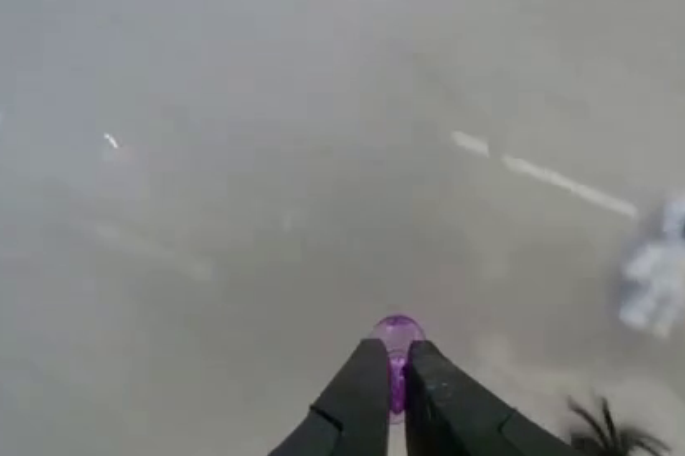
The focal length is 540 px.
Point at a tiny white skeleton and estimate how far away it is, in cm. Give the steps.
Position in the image: (669, 266)
Endpoints: (660, 335), (678, 196)
Size in pixels = √((678 − 660)² + (335 − 196)²) = 140 px
Physical size ≈ 3.7 cm
Depth = focal length × physical size / size in pixels = 540 × 3.7 / 140 = 14.3 cm
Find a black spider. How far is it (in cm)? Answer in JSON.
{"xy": [611, 443], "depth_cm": 15.1}
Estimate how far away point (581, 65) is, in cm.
13.5
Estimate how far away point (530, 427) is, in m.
0.072
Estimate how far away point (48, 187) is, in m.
0.147
